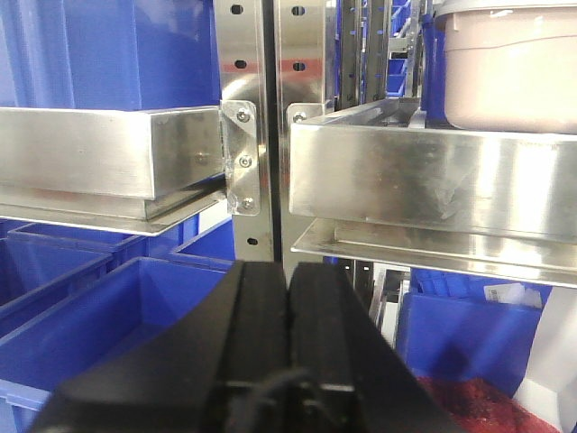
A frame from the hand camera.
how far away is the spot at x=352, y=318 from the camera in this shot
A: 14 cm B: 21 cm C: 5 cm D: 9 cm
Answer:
D
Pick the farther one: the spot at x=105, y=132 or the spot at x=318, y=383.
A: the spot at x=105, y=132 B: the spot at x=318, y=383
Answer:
A
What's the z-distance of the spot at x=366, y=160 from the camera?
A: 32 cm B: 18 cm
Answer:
A
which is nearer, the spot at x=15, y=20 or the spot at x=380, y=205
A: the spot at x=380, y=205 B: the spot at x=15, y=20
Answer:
A
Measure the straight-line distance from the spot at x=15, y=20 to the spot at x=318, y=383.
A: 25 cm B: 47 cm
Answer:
B
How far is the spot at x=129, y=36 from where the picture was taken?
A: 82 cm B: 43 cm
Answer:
B
